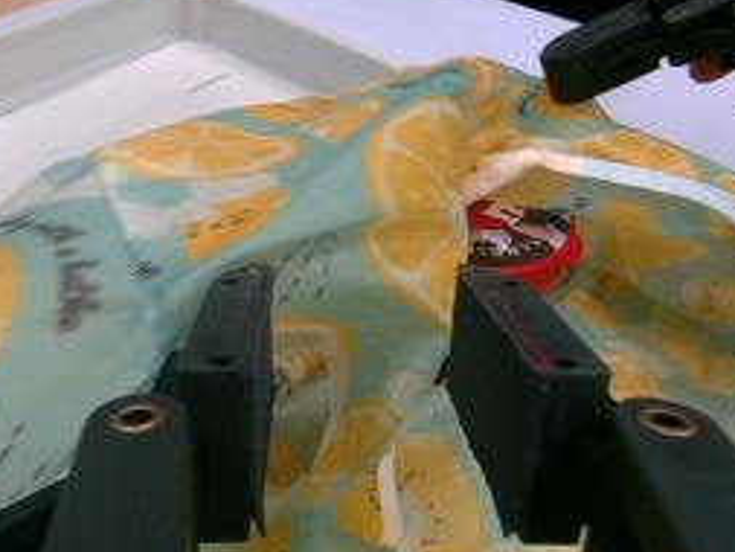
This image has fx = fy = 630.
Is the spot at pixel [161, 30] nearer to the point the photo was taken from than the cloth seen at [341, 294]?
No
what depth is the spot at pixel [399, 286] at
Approx. 12.7 cm
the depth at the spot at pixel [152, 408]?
Approx. 6.8 cm
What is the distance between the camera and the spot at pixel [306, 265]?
Approx. 12.0 cm
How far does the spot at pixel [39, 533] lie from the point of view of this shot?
Approx. 6.3 cm
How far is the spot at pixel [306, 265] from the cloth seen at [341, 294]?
Approx. 0.9 cm
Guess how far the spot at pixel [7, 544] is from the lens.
Approx. 6.0 cm
